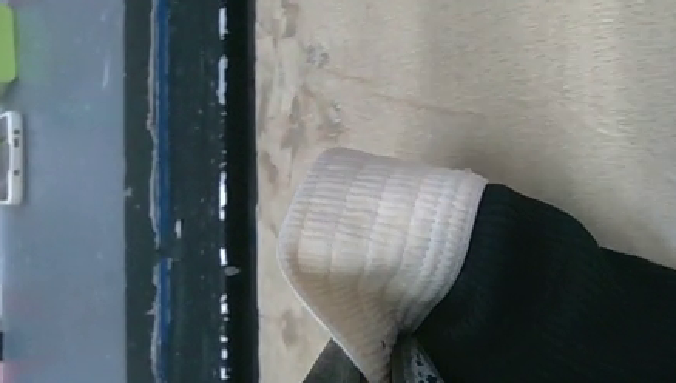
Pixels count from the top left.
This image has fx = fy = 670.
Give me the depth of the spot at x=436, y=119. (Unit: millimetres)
169
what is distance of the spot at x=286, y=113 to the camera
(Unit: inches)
9.2
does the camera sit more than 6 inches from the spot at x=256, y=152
yes
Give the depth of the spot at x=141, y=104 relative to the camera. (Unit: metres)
0.336
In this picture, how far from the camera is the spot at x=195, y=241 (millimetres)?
294
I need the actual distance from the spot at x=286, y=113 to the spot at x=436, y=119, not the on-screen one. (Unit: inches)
3.1
